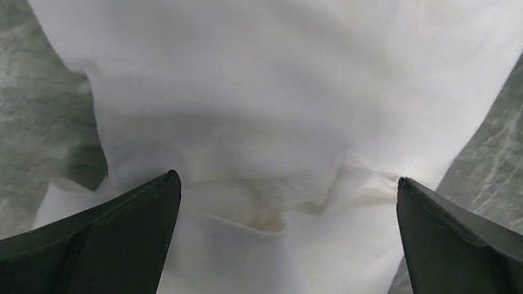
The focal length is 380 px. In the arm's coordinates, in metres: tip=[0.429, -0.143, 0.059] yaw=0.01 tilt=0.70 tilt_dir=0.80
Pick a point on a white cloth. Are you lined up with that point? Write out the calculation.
White cloth: pixel (296, 57)
Where the gripper would land if lowered straight down: (258, 156)
Gap right in the picture ≈ 0.022 m
Gap up in the picture ≈ 0.043 m
Picture right, in the arm's axes = (cos(yaw), sin(yaw)) = (cos(0.01), sin(0.01)) = (1.000, 0.010)
Picture up, in the arm's axes = (-sin(yaw), cos(yaw)) = (-0.010, 1.000)
Move = gap right × picture right + gap up × picture up = 0.022 × (1.000, 0.010) + 0.043 × (-0.010, 1.000) = (0.022, 0.043) m
New position = tip + move = (0.429, -0.143) + (0.022, 0.043) = (0.451, -0.100) m
Length of the move = √(0.022² + 0.043²) = 0.048 m
Lined up (within 0.02 m)? 0.048 ≥ 0.02, so no
